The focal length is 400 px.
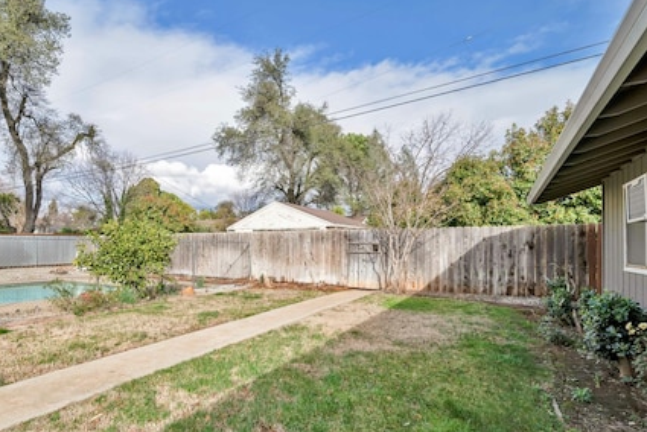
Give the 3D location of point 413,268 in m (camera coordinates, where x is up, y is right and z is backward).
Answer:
(-1.34, 2.15, -10.35)

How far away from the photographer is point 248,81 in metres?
25.5

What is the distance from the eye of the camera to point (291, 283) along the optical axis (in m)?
11.9

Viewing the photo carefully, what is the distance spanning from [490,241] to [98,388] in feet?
28.6

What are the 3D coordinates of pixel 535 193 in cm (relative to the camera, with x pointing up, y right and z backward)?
(29, 310, -662)

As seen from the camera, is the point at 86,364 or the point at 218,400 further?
the point at 86,364

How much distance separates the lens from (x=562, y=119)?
52.1ft

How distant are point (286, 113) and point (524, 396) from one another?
918 inches

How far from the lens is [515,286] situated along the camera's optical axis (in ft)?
31.0

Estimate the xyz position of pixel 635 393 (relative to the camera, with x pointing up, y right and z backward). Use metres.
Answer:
(-1.52, 2.60, -3.71)

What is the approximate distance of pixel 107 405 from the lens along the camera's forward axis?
281 cm

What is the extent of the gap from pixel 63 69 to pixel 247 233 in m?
12.8

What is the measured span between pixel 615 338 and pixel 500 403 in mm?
1550

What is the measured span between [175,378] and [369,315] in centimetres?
402

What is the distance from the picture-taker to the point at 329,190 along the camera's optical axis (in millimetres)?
28132

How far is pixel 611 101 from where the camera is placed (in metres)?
2.90

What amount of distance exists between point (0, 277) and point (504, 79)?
1659 cm

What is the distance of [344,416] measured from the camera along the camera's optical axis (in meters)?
2.86

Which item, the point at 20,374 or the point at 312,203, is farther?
the point at 312,203

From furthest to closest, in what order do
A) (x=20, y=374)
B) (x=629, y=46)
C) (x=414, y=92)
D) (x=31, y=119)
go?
(x=31, y=119)
(x=414, y=92)
(x=20, y=374)
(x=629, y=46)

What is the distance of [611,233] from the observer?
678 cm

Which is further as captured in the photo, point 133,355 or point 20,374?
point 133,355

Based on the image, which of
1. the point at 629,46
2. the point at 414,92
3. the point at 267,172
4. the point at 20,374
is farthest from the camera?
the point at 267,172
